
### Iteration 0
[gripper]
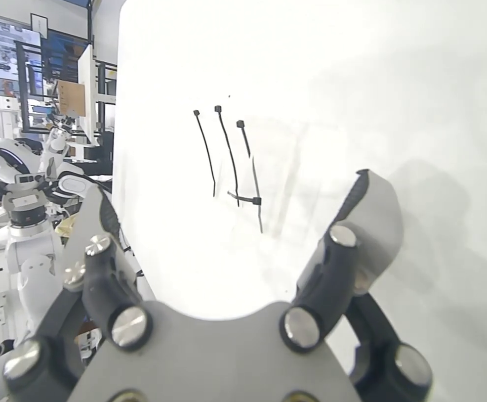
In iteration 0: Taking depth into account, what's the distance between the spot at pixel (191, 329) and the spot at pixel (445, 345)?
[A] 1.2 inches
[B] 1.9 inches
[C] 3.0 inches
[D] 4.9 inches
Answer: [D] 4.9 inches
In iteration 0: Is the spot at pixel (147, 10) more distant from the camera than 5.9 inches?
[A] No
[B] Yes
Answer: [B] Yes

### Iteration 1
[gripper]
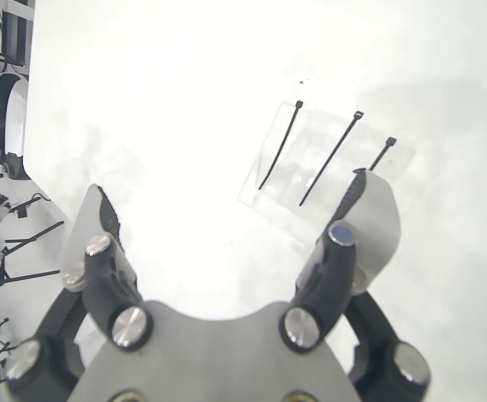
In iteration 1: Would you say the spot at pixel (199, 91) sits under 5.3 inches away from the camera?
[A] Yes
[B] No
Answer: [B] No

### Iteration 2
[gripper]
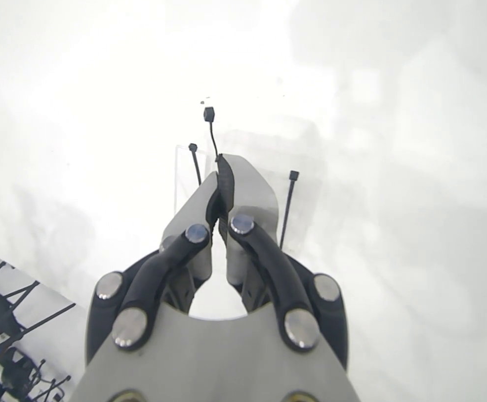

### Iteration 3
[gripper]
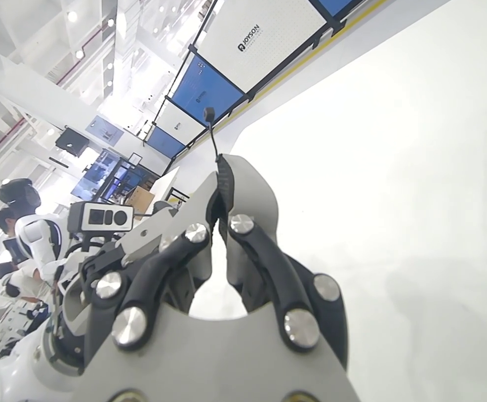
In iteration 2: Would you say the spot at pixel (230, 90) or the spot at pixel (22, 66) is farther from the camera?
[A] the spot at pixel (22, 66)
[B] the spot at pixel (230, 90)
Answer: [A] the spot at pixel (22, 66)
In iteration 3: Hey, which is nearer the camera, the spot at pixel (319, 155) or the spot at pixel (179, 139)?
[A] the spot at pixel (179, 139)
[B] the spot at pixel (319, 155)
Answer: [B] the spot at pixel (319, 155)

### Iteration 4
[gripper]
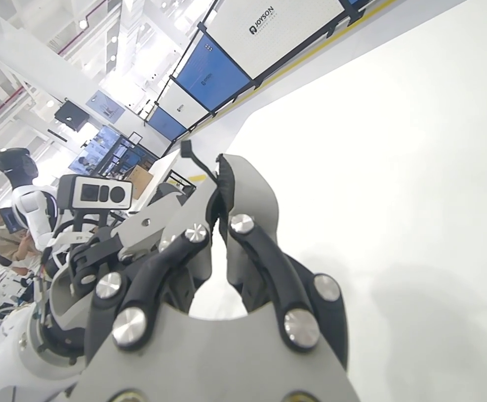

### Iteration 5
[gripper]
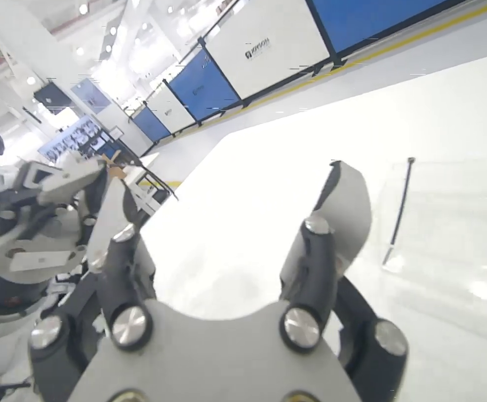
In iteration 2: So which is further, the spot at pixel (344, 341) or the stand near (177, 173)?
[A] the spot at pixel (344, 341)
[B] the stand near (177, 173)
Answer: [B] the stand near (177, 173)
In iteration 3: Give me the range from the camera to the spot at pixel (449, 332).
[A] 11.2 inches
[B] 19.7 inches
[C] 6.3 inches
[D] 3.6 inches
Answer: [C] 6.3 inches
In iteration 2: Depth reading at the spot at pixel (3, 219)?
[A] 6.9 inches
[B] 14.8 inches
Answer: [B] 14.8 inches
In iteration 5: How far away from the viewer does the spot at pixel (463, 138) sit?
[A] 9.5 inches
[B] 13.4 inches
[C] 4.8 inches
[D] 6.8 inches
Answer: [A] 9.5 inches
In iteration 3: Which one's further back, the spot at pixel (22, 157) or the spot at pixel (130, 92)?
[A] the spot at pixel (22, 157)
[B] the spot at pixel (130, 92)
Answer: [B] the spot at pixel (130, 92)
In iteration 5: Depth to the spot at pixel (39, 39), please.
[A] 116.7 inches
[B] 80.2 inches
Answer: [A] 116.7 inches
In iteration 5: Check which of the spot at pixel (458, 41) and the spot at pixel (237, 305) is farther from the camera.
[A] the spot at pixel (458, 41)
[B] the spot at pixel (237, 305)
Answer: [A] the spot at pixel (458, 41)
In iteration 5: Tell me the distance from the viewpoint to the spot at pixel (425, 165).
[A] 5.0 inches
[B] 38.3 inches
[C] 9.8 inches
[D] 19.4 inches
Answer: [C] 9.8 inches
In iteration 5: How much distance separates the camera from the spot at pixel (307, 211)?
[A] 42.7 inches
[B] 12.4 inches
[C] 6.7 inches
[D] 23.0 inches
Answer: [B] 12.4 inches
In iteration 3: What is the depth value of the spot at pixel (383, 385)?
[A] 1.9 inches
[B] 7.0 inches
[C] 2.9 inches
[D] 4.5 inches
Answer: [B] 7.0 inches
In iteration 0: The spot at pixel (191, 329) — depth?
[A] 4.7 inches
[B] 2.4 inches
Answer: [B] 2.4 inches
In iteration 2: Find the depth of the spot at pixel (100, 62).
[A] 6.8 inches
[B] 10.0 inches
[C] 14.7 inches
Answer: [A] 6.8 inches
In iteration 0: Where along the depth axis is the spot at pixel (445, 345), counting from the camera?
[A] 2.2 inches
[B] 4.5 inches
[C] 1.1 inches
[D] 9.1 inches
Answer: [B] 4.5 inches
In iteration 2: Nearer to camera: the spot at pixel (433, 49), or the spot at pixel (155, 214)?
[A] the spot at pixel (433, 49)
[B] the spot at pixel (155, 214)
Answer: [A] the spot at pixel (433, 49)
